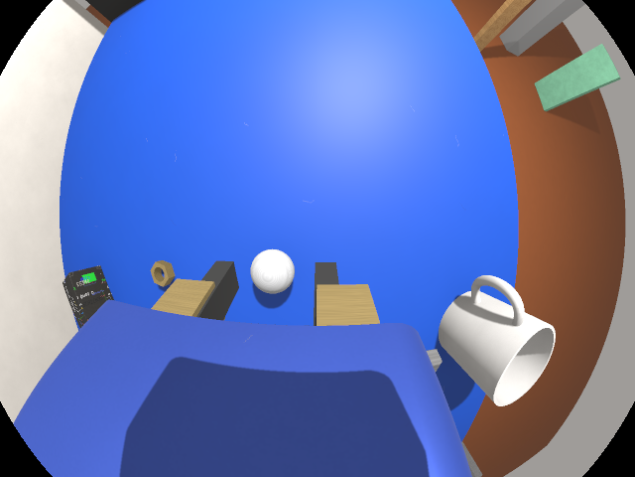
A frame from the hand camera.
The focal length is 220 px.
(1) Does the nut at (159, 275) lie beyond 4 inches of the camera?
Solution: yes
(2) Of the mug at (496, 341) and the box at (86, 292), which one is farther from the camera?
Solution: the box
(3) Estimate depth: the point at (305, 44). Give it in inches. Roughly is fine.
Solution: 8 inches
(4) What's the distance between the box at (86, 292) and the nut at (159, 275)? Give it in inches. Roughly is fine.
Solution: 5 inches
